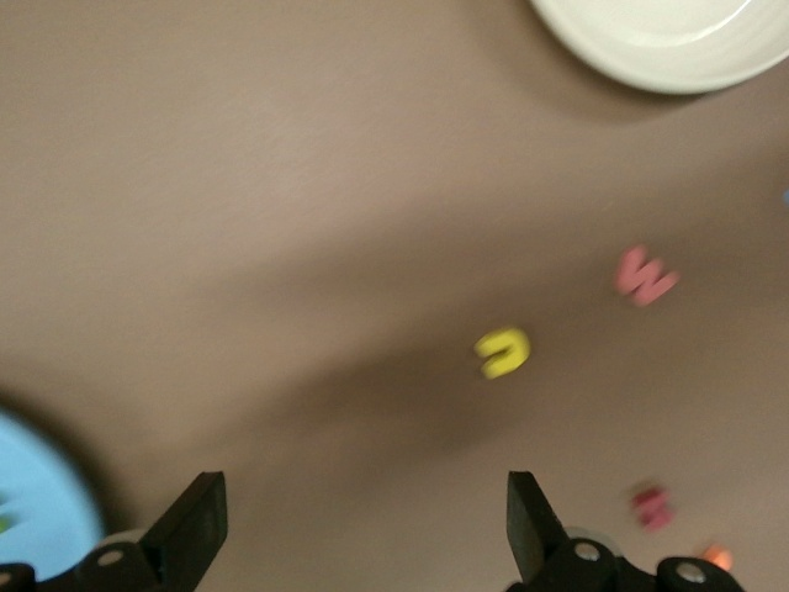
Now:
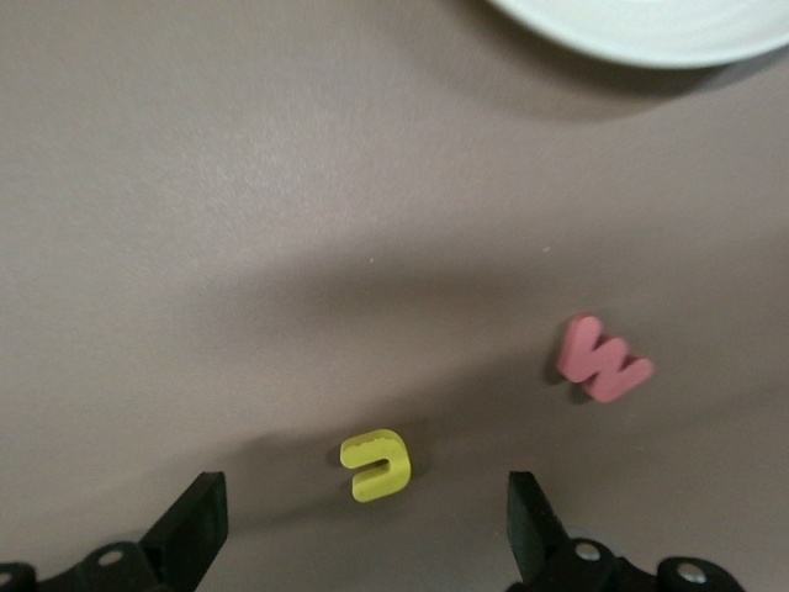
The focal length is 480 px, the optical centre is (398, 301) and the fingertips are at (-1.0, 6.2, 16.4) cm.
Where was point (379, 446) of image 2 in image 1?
[503, 339]
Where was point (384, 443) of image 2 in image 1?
[506, 337]
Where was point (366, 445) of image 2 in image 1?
[495, 340]
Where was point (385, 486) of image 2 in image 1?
[506, 366]
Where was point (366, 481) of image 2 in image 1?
[494, 364]
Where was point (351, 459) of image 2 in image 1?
[486, 350]
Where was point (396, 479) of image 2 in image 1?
[514, 361]
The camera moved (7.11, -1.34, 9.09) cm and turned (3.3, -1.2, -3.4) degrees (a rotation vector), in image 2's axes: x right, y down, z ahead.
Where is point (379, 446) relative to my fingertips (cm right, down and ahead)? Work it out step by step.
Same point in image 1: (503, 339)
Lens distortion: small
With the camera's turn undone = (503, 339) rotated by (-3.3, 1.2, 3.4) degrees = (511, 374)
Disparity in x = 511 - 379 = 132 px
Pixels from centre = 511 - 398 = 113 px
Depth = (focal length * move right - pixels from centre * move ahead) / disparity = (480 * 7.11 - 113 * 9.09) / 132 = (3412.8 - 1027.17) / 132 = 2385.63 / 132 = 18.1 cm
Right of the camera = (x - centre x) * depth / focal length = (379 - 398) * 18.1 / 480 = -0.7 cm
Down from the camera = (y - centre y) * depth / focal length = (446 - 301) * 18.1 / 480 = 5.5 cm
From the fingertips = (right, down, depth) - fingertips = (-0.7, 5.5, 18.1) - (-1.0, 6.2, 16.4) = (0.3, -0.7, 1.7) cm
Between the fingers? no
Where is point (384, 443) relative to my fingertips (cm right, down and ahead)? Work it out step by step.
Same point in image 1: (506, 337)
Lens distortion: small
With the camera's turn undone = (506, 337) rotated by (-3.3, 1.2, 3.4) degrees = (514, 372)
Disparity in x = 514 - 384 = 130 px
Pixels from centre = 514 - 398 = 116 px
Depth = (focal length * move right - pixels from centre * move ahead) / disparity = (480 * 7.11 - 116 * 9.09) / 130 = (3412.8 - 1054.44) / 130 = 2358.36 / 130 = 18.1 cm
Right of the camera = (x - centre x) * depth / focal length = (384 - 398) * 18.1 / 480 = -0.5 cm
Down from the camera = (y - centre y) * depth / focal length = (443 - 301) * 18.1 / 480 = 5.4 cm
From the fingertips = (right, down, depth) - fingertips = (-0.5, 5.4, 18.1) - (-1.0, 6.2, 16.4) = (0.5, -0.8, 1.7) cm
Between the fingers? no
